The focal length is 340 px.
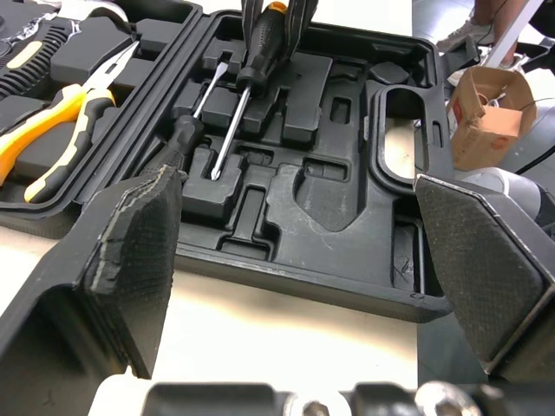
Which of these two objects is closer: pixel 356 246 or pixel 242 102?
pixel 356 246

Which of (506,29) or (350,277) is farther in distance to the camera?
(506,29)

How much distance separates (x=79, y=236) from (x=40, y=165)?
170mm

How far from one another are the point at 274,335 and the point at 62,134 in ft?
0.57

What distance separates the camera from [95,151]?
0.19 meters

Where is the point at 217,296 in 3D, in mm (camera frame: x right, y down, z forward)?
(-32, 48, 185)

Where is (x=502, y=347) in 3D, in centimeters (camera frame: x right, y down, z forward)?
(4.4, 2.7, 6.5)

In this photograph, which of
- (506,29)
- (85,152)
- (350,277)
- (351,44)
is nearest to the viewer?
(350,277)

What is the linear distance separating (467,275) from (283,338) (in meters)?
0.12

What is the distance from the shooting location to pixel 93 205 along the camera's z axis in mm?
67

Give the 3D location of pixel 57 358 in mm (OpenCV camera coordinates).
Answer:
(-36, 25, 56)

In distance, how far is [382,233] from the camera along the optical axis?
17.5 cm

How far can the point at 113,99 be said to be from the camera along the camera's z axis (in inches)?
8.91

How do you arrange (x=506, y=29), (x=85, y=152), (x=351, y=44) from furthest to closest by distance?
(x=506, y=29) → (x=351, y=44) → (x=85, y=152)

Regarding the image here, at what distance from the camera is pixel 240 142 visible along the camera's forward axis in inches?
8.97

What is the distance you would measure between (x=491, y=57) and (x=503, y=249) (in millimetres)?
1468

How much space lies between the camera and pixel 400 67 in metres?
0.27

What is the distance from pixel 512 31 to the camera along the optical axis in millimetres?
1129

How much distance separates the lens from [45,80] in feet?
0.79

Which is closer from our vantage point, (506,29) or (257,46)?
(257,46)

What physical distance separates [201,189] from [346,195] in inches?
3.37

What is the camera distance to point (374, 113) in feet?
0.74

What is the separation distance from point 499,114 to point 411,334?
1.14 metres
